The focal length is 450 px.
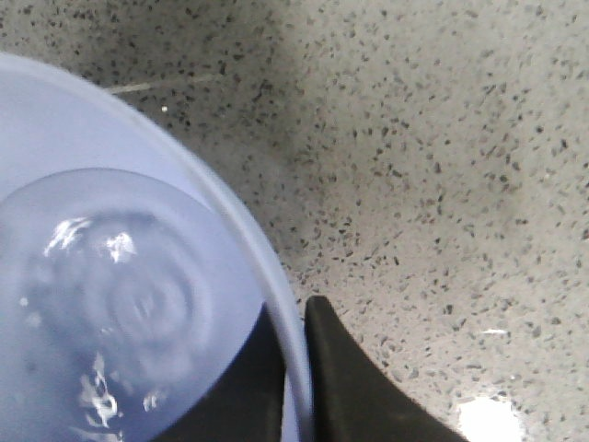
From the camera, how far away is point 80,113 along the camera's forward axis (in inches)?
4.52

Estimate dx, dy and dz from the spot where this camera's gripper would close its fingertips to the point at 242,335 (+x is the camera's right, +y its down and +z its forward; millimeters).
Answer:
(-18, 8, 26)

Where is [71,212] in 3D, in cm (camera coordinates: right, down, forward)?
(-7.3, 0.0, 14.5)

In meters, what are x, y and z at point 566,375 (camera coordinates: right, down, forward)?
(0.085, 0.052, 0.144)

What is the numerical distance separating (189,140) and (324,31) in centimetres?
5.9

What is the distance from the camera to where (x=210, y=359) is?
5.81 inches

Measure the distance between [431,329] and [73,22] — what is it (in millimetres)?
163

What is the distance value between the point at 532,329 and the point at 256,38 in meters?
0.13

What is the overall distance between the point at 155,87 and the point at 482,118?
11.0 cm

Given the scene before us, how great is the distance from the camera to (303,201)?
15.3 centimetres

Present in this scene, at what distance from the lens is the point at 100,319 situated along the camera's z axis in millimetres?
152

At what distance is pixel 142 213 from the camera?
0.14m

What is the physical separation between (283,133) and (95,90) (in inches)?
2.42

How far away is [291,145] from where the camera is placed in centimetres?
15.3

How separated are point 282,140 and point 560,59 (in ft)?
0.30

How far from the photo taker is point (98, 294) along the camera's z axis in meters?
0.15

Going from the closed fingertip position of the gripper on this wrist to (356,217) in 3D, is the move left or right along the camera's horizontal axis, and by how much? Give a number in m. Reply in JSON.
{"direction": "right", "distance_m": 0.019}

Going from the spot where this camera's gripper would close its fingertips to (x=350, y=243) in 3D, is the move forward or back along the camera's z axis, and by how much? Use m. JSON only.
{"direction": "forward", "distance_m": 0.034}

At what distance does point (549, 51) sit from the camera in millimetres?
142

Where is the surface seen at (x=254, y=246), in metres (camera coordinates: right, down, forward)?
(-0.011, 0.009, 0.111)

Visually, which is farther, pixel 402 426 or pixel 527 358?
pixel 527 358

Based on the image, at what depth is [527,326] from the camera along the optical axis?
145mm

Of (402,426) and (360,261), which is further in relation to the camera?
(360,261)

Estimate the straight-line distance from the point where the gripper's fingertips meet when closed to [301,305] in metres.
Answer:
0.04
